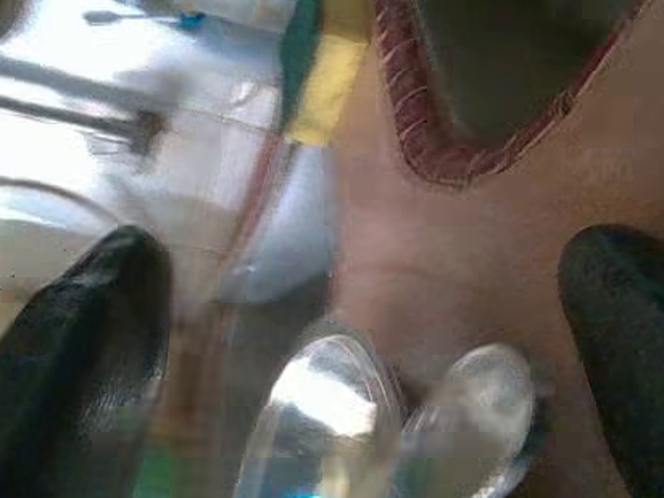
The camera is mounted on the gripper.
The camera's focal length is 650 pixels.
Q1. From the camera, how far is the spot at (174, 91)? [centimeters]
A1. The camera is 59 cm from the spot at (174, 91).

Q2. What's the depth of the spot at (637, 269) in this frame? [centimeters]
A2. 8 cm, roughly.

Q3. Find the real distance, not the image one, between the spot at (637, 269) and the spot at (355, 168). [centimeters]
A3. They're about 21 cm apart.

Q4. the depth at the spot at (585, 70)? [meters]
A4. Roughly 0.13 m from the viewpoint.

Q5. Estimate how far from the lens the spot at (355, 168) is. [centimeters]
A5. Looks like 28 cm.

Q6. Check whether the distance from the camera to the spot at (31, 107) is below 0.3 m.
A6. no

